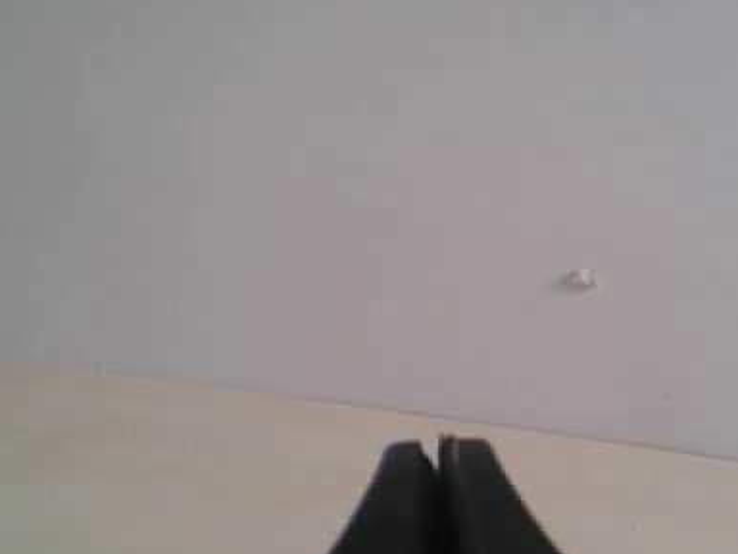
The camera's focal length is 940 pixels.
camera range to pixel (710, 62):
61.0 centimeters.
distance from pixel (31, 260) to pixel (450, 497):
63.7 centimeters.
camera depth of pixel (379, 75):
62.2 centimeters.
dist pixel (379, 75) to pixel (287, 168):
9.0 centimeters.
